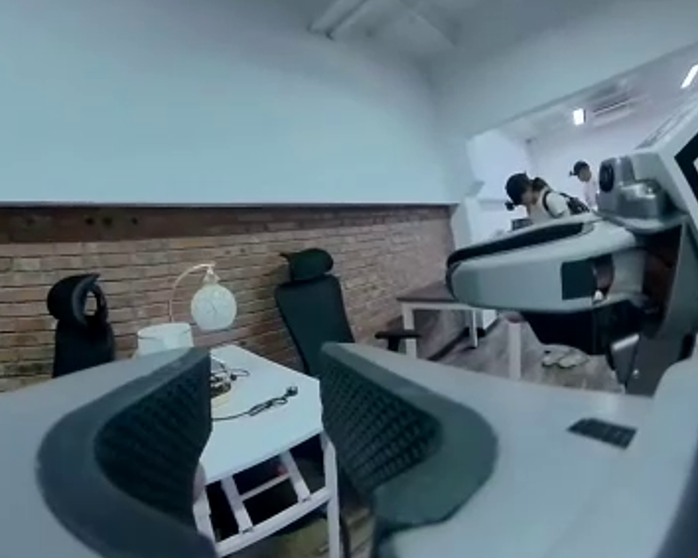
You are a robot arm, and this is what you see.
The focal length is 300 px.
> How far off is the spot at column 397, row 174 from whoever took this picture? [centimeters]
231.5 centimeters.
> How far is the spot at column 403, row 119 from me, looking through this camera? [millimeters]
2470 millimeters.
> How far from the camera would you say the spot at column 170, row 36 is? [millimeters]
935 millimeters.
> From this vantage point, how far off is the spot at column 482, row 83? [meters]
2.709 meters.
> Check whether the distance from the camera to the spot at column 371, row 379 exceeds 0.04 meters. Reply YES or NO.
YES.
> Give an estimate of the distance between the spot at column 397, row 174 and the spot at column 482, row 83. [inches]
63.7 inches.
